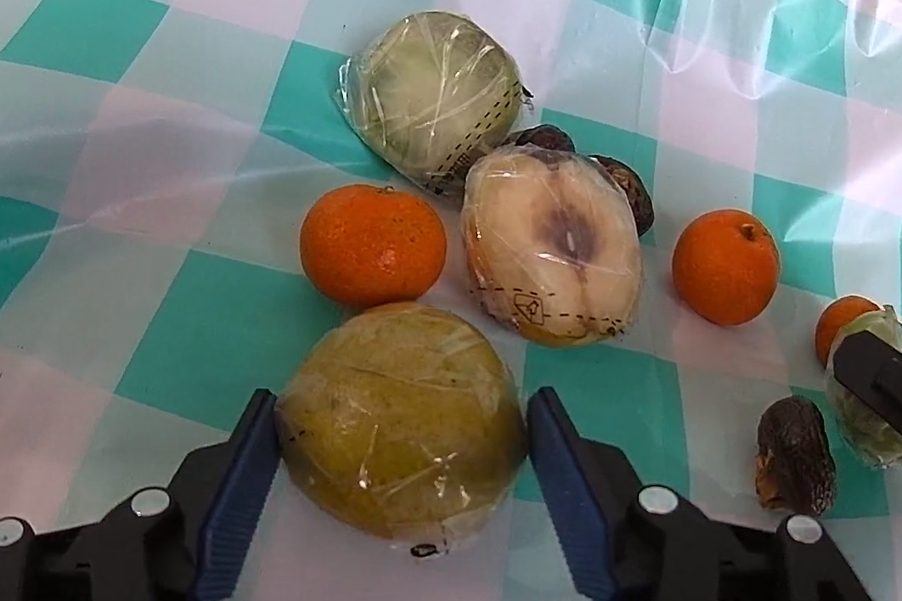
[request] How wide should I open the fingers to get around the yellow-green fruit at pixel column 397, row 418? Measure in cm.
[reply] 5.4 centimetres
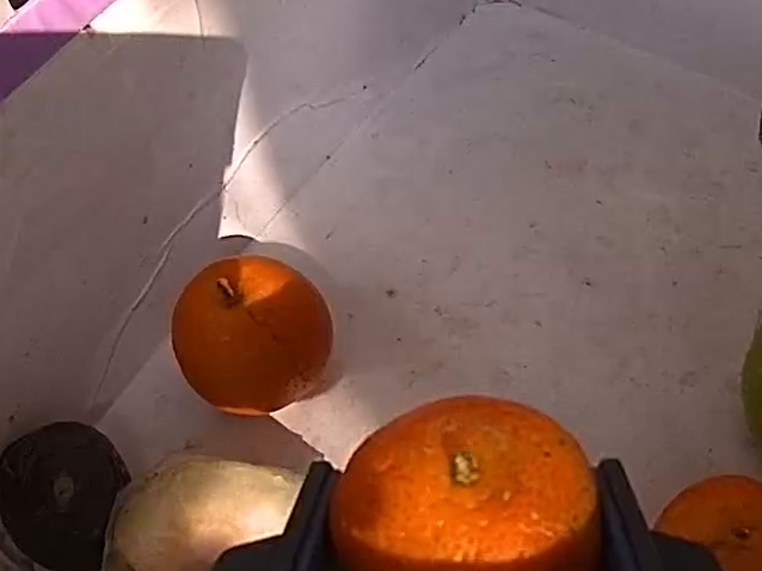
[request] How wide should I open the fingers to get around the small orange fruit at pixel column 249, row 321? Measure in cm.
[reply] 4.4 centimetres
